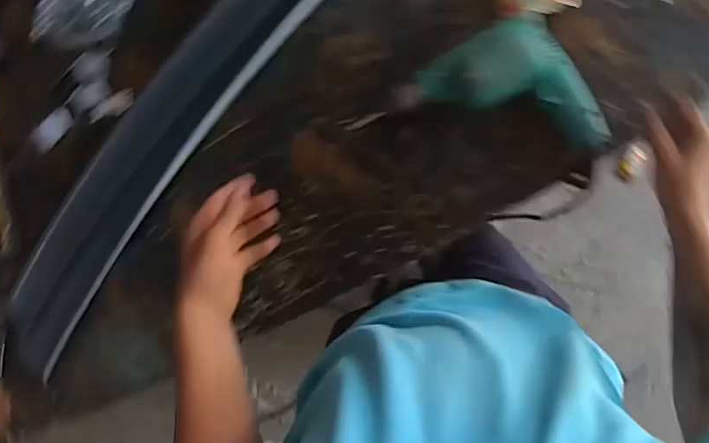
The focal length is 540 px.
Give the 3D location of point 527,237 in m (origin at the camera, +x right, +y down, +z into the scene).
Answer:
(0.434, 0.043, 1.308)

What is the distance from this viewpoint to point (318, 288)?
1.943ft

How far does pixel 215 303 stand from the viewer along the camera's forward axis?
0.468 meters

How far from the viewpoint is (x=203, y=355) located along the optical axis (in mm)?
438

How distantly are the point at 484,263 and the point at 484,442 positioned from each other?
1.232 feet

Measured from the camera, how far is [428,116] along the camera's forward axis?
555mm

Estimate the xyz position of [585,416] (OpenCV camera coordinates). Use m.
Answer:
(0.125, 0.113, 0.270)

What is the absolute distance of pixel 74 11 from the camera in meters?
0.569

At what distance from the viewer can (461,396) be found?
1.032 feet

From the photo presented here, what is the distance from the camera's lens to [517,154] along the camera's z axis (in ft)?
1.806

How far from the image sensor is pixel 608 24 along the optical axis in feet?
1.750

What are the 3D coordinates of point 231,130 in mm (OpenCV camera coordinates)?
(-139, -98, 584)

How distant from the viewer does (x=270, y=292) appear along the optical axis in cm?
59.3
